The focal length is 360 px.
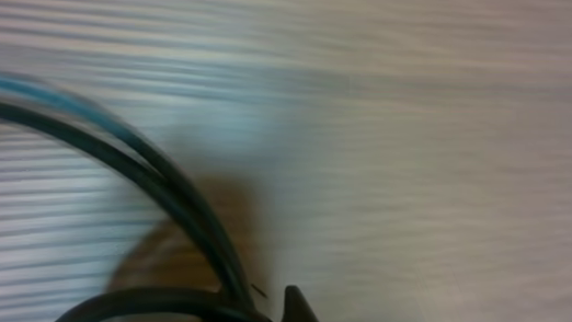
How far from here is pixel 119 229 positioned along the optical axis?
11.2cm

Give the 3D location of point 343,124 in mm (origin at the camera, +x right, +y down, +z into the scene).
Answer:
(21, -13, 133)

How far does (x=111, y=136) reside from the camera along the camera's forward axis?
11.3 centimetres

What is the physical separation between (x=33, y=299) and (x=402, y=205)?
12.9 centimetres

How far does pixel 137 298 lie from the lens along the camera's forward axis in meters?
0.103

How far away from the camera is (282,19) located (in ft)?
0.427

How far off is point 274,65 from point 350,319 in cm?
9.6

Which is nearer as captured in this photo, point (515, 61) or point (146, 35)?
point (146, 35)

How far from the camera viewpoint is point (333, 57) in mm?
134

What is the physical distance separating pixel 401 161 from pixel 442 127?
0.022m

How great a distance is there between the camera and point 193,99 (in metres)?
0.121

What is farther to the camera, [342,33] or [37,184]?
[342,33]

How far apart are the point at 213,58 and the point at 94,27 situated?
39mm

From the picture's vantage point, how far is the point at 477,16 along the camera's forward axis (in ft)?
0.492

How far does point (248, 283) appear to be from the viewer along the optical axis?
4.73 inches

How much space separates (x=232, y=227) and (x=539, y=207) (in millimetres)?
127

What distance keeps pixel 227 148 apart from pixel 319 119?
3.5 centimetres

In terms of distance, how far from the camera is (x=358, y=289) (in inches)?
5.10

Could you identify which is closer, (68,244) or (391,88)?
(68,244)

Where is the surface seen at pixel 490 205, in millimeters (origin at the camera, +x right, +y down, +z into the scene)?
(82, 18, 145)

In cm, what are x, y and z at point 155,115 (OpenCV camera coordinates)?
(-4.4, -1.5, 11.7)
